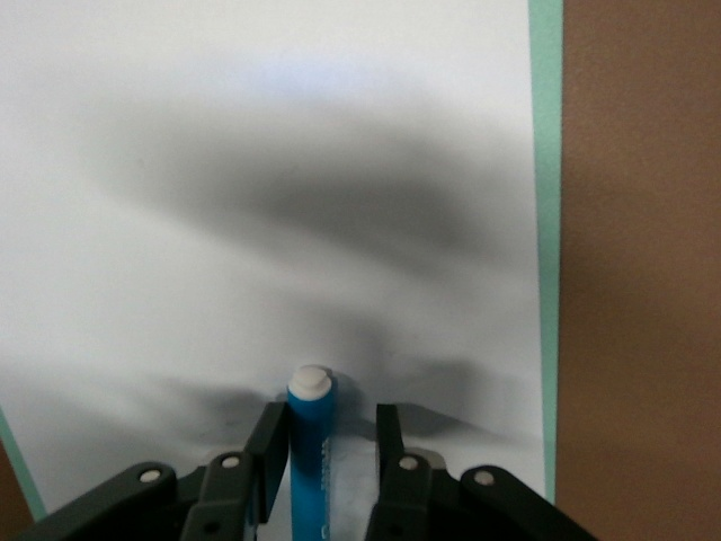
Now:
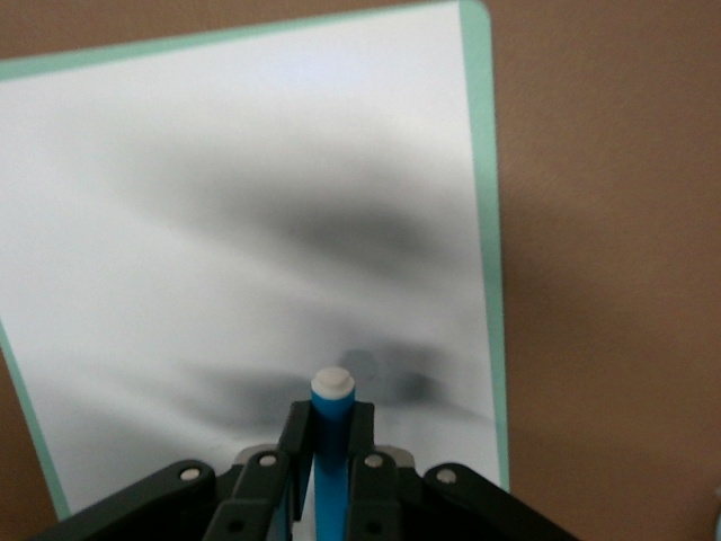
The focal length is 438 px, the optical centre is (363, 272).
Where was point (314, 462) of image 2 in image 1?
moved
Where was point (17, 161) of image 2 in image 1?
out of view
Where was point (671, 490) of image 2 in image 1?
out of view
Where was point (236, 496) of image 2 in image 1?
on the gripper
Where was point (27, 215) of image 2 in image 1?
out of view
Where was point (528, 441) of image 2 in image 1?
[579, 459]
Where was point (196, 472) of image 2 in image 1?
on the gripper
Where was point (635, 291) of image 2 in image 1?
out of view
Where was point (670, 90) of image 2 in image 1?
out of view
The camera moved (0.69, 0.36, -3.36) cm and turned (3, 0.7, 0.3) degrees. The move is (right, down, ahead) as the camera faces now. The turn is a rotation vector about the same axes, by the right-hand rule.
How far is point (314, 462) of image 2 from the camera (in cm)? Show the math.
Match in image 1: it moved, so can't triangulate
Estimated depth ≈ 15.7 cm
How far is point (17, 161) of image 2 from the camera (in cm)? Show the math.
Match in image 1: out of view, so can't triangulate
Estimated depth ≈ 17.5 cm
